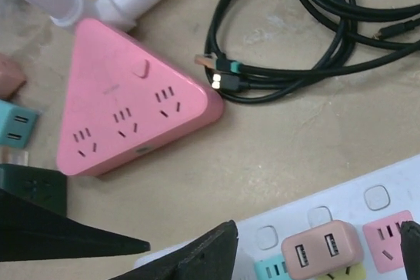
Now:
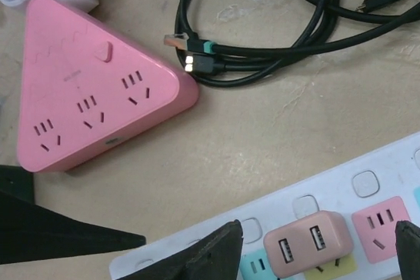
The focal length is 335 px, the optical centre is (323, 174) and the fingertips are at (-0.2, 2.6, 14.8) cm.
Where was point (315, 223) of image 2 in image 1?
[329, 231]
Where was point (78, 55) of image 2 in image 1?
[118, 71]
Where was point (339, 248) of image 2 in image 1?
[351, 255]
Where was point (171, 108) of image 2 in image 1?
[198, 122]
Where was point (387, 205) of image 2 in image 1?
[396, 218]
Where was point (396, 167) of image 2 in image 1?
[406, 183]
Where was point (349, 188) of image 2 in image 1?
[361, 201]
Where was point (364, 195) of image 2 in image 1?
[375, 208]
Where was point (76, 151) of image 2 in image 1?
[109, 158]
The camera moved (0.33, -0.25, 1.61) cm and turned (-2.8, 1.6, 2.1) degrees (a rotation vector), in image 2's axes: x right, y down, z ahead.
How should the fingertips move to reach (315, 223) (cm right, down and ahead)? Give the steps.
In image 1: (329, 231)
Lens distortion: small
With the camera's turn undone = (329, 231) rotated by (2.8, -1.6, -2.1) degrees = (321, 214)
Parallax in y = 214 - 223 = -9 px, too small to triangulate
Depth ≈ 17.1 cm
Right of the camera = (x - centre x) · depth / focal length = (315 - 323) · 17.1 / 335 = -0.4 cm
Down from the camera = (y - centre y) · depth / focal length = (223 - 174) · 17.1 / 335 = 2.5 cm
Offset = (right, down, depth) - fingertips = (-0.4, 2.5, 17.1) - (-0.2, 2.6, 14.8) = (-0.2, -0.1, 2.3) cm
Between the fingers? no
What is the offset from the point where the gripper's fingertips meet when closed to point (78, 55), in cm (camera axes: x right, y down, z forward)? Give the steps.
In image 1: (118, 71)
Lens distortion: small
With the camera's turn undone = (118, 71) rotated by (2.8, -1.6, -2.1) degrees = (97, 59)
Parallax in x = 97 - 78 = 19 px
Pixels from centre = 97 - 323 = -226 px
Depth = (focal length · move right - pixels from centre · move ahead) / parallax = (335 · 0.33 - (-226) · 1.61) / 19 = (110.55 - (-363.86)) / 19 = 474.41 / 19 = 25.0 cm
Right of the camera ≈ -18.5 cm
Down from the camera ≈ -9.1 cm
Offset = (right, down, depth) - fingertips = (-18.5, -9.1, 25.0) - (-0.2, 2.6, 14.8) = (-18.3, -11.7, 10.2) cm
Between the fingers? no
